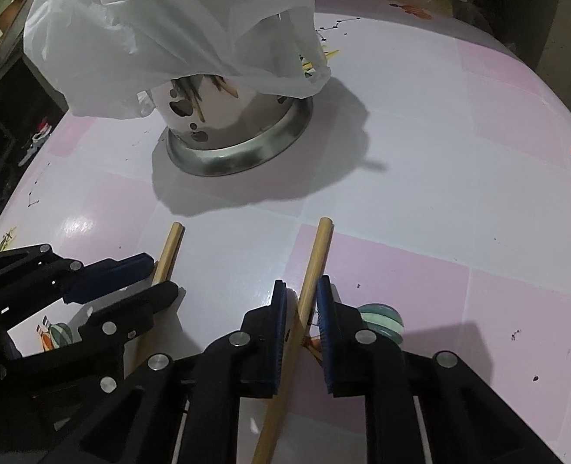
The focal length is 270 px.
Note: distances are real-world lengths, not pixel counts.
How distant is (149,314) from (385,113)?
196 millimetres

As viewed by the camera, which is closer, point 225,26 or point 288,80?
point 225,26

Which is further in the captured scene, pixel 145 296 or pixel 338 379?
pixel 145 296

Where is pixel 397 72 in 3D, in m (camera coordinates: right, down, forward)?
(0.096, -0.138, 0.187)

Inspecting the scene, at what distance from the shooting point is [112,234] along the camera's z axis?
17.1 cm

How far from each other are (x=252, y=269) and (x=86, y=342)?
9.2 cm

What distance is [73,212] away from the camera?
193mm

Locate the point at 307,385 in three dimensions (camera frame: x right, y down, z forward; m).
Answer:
(0.010, 0.073, 0.113)

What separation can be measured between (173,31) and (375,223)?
132 millimetres

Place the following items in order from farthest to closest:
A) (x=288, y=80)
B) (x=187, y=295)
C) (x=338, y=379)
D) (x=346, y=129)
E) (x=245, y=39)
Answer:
(x=346, y=129) → (x=187, y=295) → (x=288, y=80) → (x=245, y=39) → (x=338, y=379)

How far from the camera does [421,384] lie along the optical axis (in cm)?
6.2

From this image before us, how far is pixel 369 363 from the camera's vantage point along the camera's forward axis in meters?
0.071

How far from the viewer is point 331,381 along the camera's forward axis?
0.223 feet

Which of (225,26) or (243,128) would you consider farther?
(243,128)

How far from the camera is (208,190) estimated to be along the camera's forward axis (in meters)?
0.169

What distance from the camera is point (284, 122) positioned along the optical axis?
167mm

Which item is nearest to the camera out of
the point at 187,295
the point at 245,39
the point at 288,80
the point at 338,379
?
the point at 338,379

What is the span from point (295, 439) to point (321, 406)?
0.89 inches

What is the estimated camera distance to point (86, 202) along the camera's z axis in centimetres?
19.3

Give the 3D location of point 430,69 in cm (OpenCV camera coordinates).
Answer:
(13.1, -14.9, 18.5)

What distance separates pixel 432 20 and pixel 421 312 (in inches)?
13.94

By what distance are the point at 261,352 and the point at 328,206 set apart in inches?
3.68

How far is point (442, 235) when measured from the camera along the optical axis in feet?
0.422
